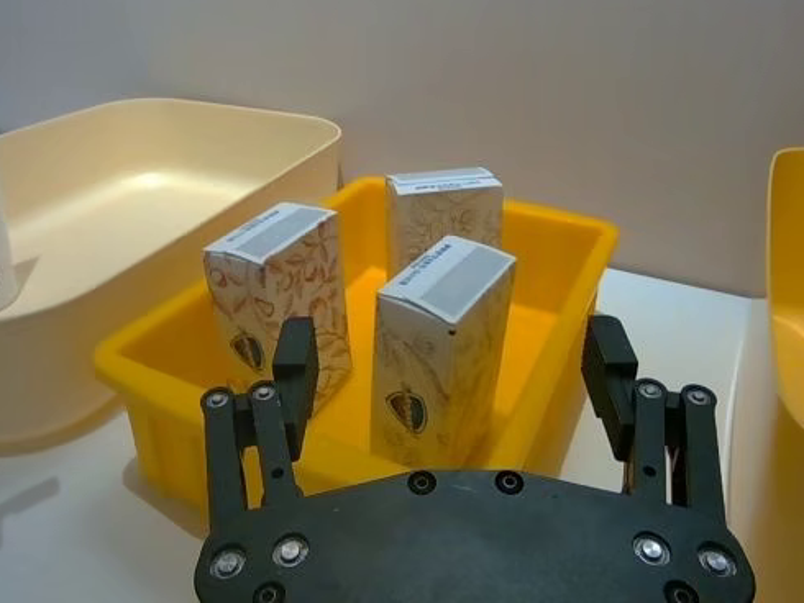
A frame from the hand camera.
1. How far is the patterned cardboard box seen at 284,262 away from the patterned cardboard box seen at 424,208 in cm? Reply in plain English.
Around 9.3 centimetres.
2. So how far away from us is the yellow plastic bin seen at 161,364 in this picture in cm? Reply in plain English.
Somewhere near 29.1 centimetres.
